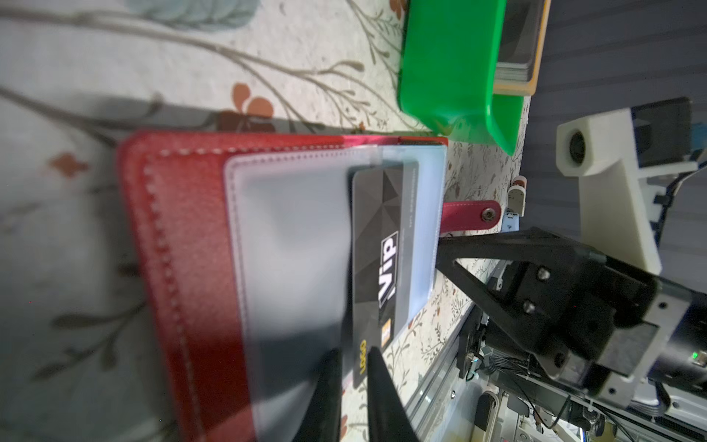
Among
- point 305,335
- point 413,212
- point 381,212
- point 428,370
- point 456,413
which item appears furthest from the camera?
point 456,413

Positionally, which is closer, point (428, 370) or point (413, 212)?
point (413, 212)

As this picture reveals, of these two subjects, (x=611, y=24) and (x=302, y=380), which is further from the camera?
(x=611, y=24)

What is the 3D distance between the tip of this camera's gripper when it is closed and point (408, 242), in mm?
59

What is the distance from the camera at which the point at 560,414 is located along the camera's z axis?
1.939 feet

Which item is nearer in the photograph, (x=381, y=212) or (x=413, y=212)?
(x=381, y=212)

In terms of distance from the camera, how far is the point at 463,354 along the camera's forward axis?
310mm

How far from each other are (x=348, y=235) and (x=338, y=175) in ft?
0.066

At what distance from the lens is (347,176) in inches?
3.26

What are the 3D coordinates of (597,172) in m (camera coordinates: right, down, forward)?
(0.139, -0.026, 0.142)

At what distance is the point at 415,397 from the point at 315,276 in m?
0.187

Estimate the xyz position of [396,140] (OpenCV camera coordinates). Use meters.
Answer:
(0.020, -0.035, 0.114)

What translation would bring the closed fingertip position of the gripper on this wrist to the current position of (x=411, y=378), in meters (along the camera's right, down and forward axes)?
(0.046, 0.063, 0.099)

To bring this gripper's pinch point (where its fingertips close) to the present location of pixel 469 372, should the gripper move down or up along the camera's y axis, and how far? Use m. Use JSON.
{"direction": "down", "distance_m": 0.160}

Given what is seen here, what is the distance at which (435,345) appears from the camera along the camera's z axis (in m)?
0.230

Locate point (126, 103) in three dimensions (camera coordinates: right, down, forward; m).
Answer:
(-0.041, -0.020, 0.045)

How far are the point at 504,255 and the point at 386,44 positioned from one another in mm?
132

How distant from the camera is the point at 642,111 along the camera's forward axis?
128 millimetres

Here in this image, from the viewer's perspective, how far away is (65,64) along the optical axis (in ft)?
0.128

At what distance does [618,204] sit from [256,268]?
192 millimetres

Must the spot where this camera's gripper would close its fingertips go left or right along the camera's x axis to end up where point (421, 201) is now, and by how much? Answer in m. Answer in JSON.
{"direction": "right", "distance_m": 0.037}

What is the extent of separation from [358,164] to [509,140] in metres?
0.121

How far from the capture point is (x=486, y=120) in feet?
0.300

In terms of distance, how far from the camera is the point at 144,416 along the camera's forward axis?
0.055 meters

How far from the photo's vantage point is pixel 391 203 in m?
0.104

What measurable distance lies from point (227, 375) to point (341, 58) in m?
0.094

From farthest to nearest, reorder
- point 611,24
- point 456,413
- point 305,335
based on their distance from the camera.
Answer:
point 611,24
point 456,413
point 305,335
